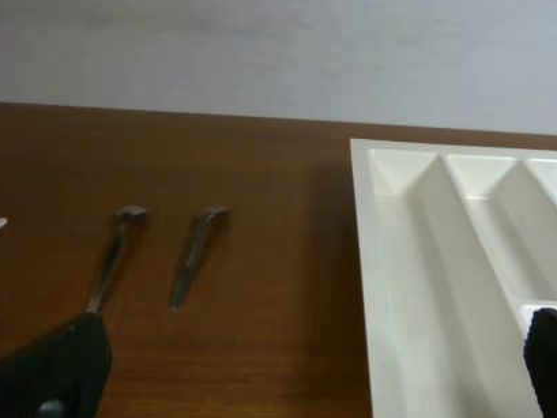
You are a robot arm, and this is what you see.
Input: find the forward offset of the tray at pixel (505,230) from the fingertips along the tool axis
In centimetres, please. Round it. Return JSON.
Output: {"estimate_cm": 29}
Input: What distance separates the thin silver metal utensil at pixel (215,211) from the camera in centimetres? Round it. Return JSON.
Output: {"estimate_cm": 42}
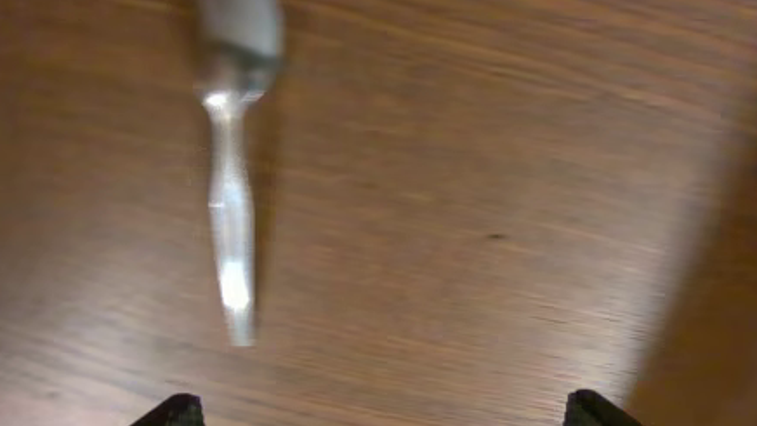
Input: find the forward offset of the metal spoon at pixel (238,2) from the fingertips along the tool axis
In centimetres, please. Round it. Return JSON.
Output: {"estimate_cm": 11}
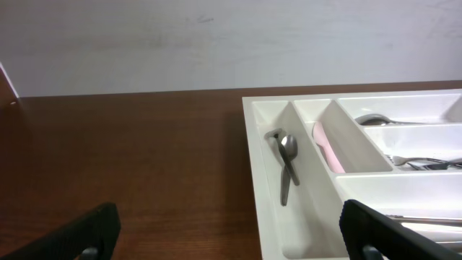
Input: find the forward offset of the metal spoon at pixel (372,119) from the fingertips along the tool axis
In centimetres, please. Round it. Return JSON.
Output: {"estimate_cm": 34}
